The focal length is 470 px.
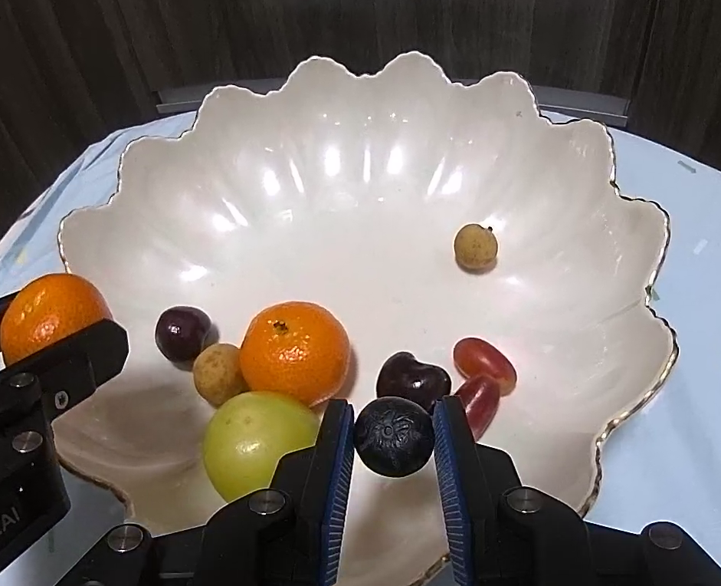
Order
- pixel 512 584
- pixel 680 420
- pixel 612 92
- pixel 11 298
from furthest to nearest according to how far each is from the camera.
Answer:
1. pixel 612 92
2. pixel 680 420
3. pixel 11 298
4. pixel 512 584

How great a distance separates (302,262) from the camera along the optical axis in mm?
262

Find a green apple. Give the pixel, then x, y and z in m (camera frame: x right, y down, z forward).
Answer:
(256, 443), at (-0.036, 0.051, 0.153)

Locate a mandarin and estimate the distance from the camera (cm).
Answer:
[294,351], 18.5 cm

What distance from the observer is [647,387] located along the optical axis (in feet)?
0.427

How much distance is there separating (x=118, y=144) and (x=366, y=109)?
0.247m

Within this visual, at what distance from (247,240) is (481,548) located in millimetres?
237

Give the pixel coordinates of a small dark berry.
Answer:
(394,437)

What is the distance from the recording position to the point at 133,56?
50.7cm

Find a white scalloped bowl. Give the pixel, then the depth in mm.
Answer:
(355, 190), 283 mm

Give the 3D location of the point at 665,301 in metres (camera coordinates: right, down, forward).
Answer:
(0.161, 0.005, 0.214)

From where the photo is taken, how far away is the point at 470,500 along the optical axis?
0.077 m

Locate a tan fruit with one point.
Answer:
(476, 245)

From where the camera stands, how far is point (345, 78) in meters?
0.273

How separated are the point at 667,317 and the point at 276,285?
21.0 cm

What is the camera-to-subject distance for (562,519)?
67 millimetres

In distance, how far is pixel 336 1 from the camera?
416 millimetres

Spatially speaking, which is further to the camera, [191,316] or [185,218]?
[185,218]

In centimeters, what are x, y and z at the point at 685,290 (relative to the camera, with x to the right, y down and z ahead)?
(17.6, -0.1, 21.4)

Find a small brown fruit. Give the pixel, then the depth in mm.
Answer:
(217, 372), 199 mm

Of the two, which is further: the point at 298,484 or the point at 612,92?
the point at 612,92

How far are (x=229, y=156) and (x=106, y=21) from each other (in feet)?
1.328

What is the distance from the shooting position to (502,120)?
242mm
